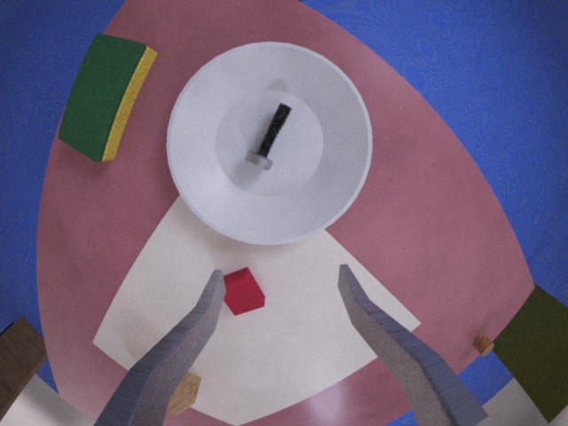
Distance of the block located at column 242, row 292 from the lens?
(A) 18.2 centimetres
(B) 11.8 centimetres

A

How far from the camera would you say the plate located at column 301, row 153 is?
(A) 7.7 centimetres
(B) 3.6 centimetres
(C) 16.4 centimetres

C

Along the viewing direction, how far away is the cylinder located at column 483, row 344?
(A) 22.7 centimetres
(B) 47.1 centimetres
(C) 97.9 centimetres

A

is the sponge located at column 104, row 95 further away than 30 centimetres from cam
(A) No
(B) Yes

A

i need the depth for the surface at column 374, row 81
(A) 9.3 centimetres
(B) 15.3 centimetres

B

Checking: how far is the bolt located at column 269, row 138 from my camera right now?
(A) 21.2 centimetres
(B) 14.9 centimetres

B

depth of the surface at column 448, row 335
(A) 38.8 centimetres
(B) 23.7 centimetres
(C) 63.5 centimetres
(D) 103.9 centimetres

B

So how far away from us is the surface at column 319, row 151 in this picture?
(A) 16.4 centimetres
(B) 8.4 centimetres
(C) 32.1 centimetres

A

